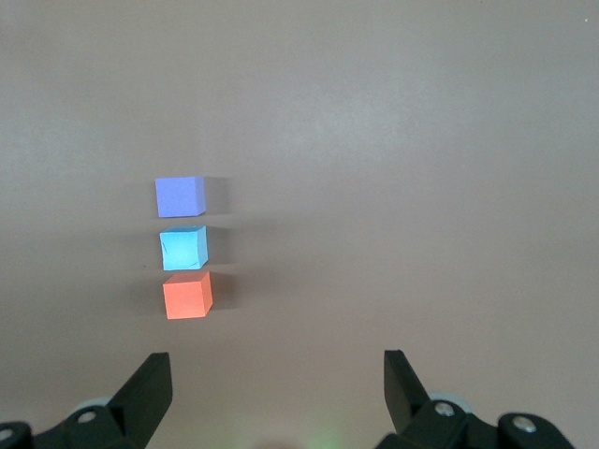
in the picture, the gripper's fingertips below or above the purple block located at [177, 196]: below
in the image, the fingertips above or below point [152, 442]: above
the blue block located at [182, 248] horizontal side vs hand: left
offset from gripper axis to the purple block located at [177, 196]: 17.7 cm to the left; 5.8 cm up
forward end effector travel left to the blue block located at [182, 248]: 40.7 cm
